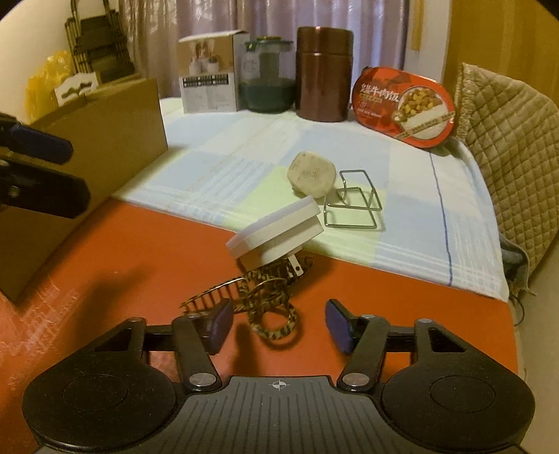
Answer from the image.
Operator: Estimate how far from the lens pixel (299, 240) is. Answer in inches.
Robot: It's roughly 7.0 in from the lens.
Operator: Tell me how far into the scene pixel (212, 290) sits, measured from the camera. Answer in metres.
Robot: 0.194 m or so.
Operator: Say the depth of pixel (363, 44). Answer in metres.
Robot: Roughly 0.963 m from the viewpoint.
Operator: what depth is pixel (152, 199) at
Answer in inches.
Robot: 11.4 in or so.
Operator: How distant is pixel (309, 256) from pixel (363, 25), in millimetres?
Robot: Straight line: 1301 mm.
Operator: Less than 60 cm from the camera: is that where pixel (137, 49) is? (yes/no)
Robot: no
